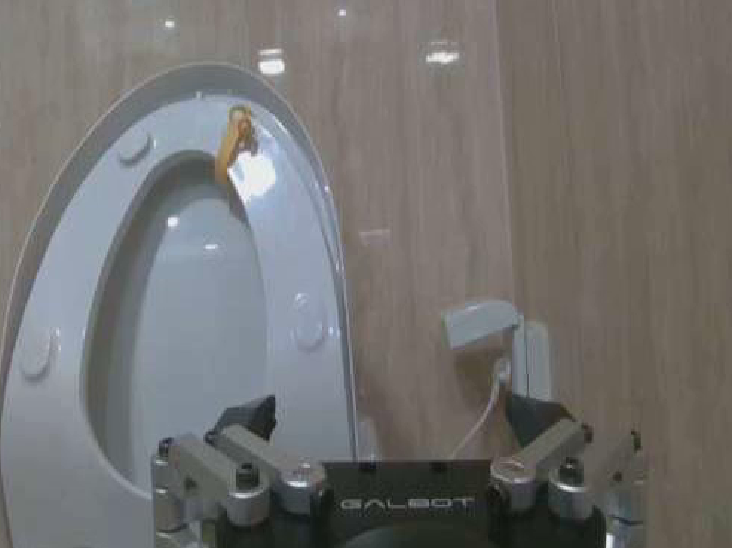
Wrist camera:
Distance (the spot at (321, 79), the spot at (726, 138)) (m): 0.62
Distance (the spot at (489, 171), the spot at (31, 192)) (m): 0.80
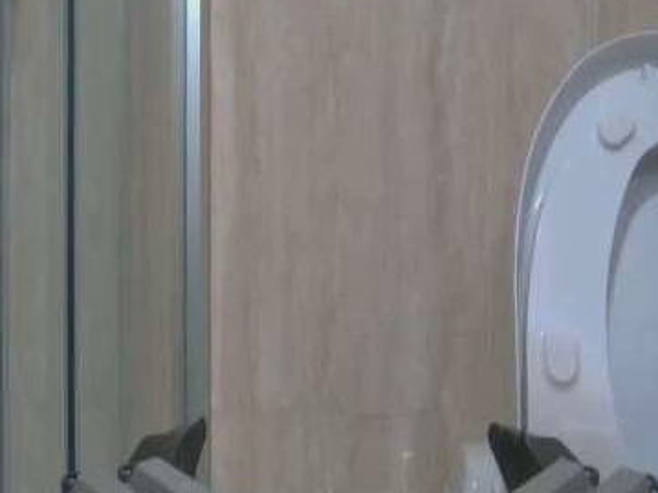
Distance (the spot at (567, 10), the spot at (142, 316)) (m): 0.70
Distance (the spot at (435, 442), the spot at (288, 50)) (m): 0.50
